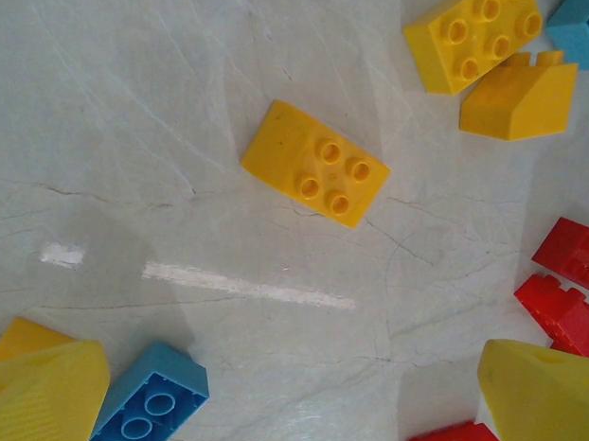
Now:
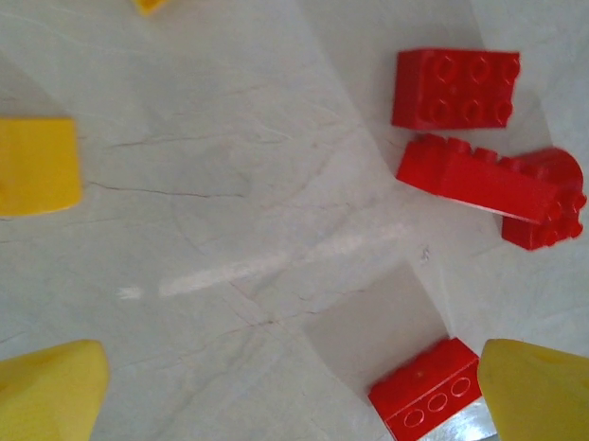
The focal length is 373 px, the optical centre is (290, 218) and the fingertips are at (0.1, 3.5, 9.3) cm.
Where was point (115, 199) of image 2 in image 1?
[366, 231]
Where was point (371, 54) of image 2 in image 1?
[547, 211]
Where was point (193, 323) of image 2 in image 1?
[346, 340]
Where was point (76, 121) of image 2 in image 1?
[389, 173]
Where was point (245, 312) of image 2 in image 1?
[380, 346]
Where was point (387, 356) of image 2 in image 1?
[432, 418]
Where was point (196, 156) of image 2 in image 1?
[426, 227]
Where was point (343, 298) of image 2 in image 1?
[437, 363]
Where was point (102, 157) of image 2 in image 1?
[381, 202]
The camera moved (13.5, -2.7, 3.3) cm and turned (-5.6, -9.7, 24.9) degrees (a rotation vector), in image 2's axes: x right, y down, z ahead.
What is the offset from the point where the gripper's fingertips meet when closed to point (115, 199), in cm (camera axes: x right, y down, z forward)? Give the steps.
Match in image 1: (366, 231)
Lens distortion: small
With the camera's turn undone = (366, 231) rotated by (5.6, 9.7, -24.9) degrees = (424, 146)
Shift in x = 424 - 115 = 309 px
Pixels from centre = 424 - 290 = 134 px
Depth = (focal length × move right - pixels from centre × move ahead) / shift = (373 × 13.5 - 134 × 3.3) / 309 = (5035.5 - 442.2) / 309 = 4593.3 / 309 = 14.9 cm
Right of the camera = (x - centre x) × depth / focal length = (115 - 290) × 14.9 / 373 = -7.0 cm
Down from the camera = (y - centre y) × depth / focal length = (199 - 218) × 14.9 / 373 = -0.8 cm
Offset = (right, down, depth) - fingertips = (-7.0, -0.8, 14.9) - (0.1, 3.5, 9.3) = (-7.1, -4.3, 5.6) cm
If I closed now, would that point be between the fingertips? no
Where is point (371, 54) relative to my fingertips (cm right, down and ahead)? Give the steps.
Match in image 1: (547, 211)
Lens distortion: small
With the camera's turn undone = (547, 211) rotated by (5.6, 9.7, -24.9) degrees = (618, 30)
Shift in x = 618 - 371 = 247 px
Pixels from centre = 618 - 290 = 328 px
Depth = (focal length × move right - pixels from centre × move ahead) / shift = (373 × 13.5 - 328 × 3.3) / 247 = (5035.5 - 1082.4) / 247 = 3953.1 / 247 = 16.0 cm
Right of the camera = (x - centre x) × depth / focal length = (371 - 290) × 16.0 / 373 = 3.5 cm
Down from the camera = (y - centre y) × depth / focal length = (54 - 218) × 16.0 / 373 = -7.0 cm
Offset = (right, down, depth) - fingertips = (3.5, -7.0, 16.0) - (0.1, 3.5, 9.3) = (3.4, -10.5, 6.7) cm
If I closed now, would that point be between the fingertips? no
